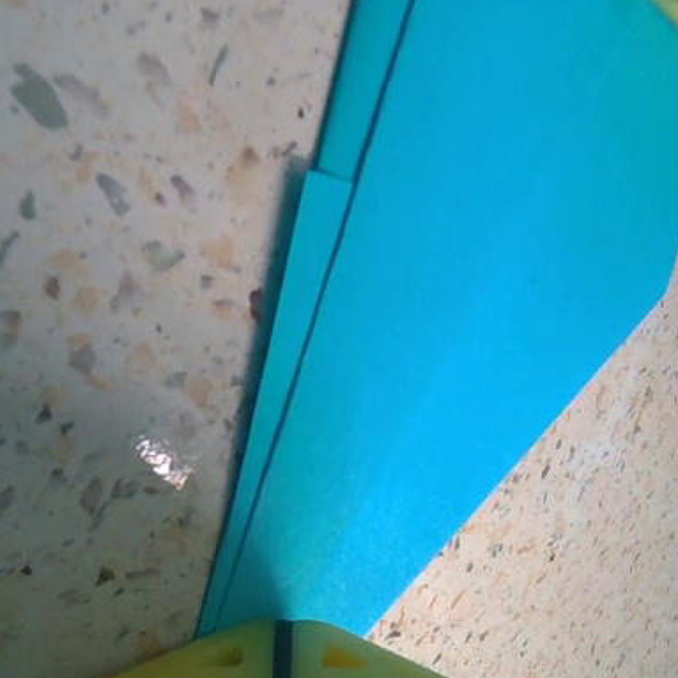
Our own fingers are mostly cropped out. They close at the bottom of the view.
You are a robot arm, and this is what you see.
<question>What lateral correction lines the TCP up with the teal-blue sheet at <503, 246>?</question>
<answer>right 1.2 inches</answer>
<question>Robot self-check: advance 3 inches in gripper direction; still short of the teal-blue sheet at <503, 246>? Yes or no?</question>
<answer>no</answer>
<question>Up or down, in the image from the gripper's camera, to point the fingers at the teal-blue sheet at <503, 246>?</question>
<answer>up</answer>
